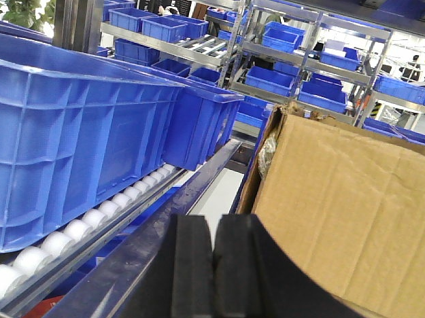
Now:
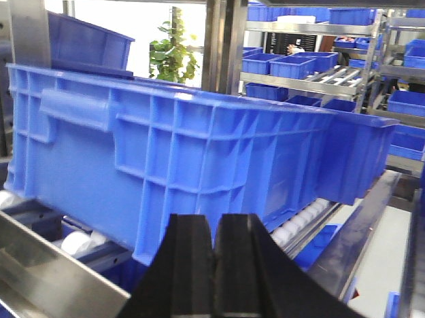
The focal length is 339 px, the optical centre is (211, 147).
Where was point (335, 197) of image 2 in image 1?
[180, 163]
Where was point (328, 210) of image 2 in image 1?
[173, 175]
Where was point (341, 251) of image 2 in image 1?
[169, 213]
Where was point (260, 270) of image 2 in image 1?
on the gripper
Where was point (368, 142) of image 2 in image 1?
[210, 115]
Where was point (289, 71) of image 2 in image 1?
[160, 33]
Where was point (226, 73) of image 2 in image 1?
[83, 27]
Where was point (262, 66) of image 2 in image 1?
[134, 23]
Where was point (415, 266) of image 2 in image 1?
hidden
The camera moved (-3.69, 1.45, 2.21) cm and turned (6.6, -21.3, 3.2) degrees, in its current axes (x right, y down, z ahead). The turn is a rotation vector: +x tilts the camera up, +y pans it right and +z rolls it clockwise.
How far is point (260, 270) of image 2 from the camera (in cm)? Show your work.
In image 1: it moves with the camera, so can't triangulate
Estimated depth: about 8.5 cm
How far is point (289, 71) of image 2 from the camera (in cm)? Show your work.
In image 1: (160, 33)
Lens distortion: small
With the camera's turn undone = (160, 33) rotated by (-6.6, 21.3, -3.2) degrees = (282, 74)
Parallax in x = 282 - 289 = -7 px, too small to triangulate
Estimated depth: about 269.6 cm
